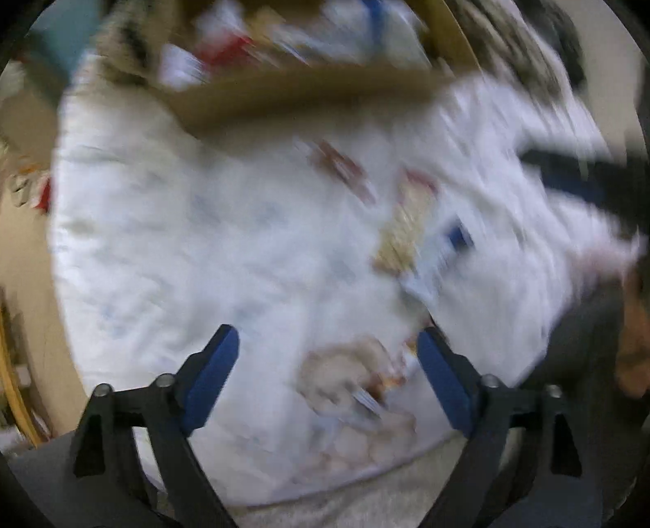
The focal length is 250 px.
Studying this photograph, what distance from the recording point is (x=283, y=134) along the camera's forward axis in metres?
0.202

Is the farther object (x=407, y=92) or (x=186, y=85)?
(x=407, y=92)

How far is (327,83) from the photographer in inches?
6.48

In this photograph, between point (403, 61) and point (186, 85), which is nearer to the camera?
point (186, 85)

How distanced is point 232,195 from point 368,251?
0.388 ft

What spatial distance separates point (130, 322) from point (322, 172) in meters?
0.207

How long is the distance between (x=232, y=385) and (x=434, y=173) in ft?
0.838

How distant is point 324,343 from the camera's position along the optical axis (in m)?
0.178

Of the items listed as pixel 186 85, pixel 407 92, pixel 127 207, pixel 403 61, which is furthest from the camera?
pixel 407 92

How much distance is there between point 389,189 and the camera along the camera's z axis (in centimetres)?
20.9

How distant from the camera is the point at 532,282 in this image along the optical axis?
0.691 feet

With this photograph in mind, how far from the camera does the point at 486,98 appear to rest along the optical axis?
24.0 centimetres

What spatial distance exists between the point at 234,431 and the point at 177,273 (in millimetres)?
129

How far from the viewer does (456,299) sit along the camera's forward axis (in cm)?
19.8

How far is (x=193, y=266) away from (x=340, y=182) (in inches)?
5.33

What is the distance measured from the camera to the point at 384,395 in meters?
0.164

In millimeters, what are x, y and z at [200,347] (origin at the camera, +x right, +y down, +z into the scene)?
(-93, 63, 166)

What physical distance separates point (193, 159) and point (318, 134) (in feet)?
0.376

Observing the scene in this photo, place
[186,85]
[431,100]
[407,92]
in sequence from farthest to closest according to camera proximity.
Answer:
[431,100] > [407,92] > [186,85]

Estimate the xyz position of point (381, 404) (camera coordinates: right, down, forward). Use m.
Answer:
(0.044, 0.110, 0.173)

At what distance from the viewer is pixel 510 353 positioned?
0.195m

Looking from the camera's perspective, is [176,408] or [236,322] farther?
[236,322]

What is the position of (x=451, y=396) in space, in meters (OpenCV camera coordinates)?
(0.042, 0.045, 0.069)
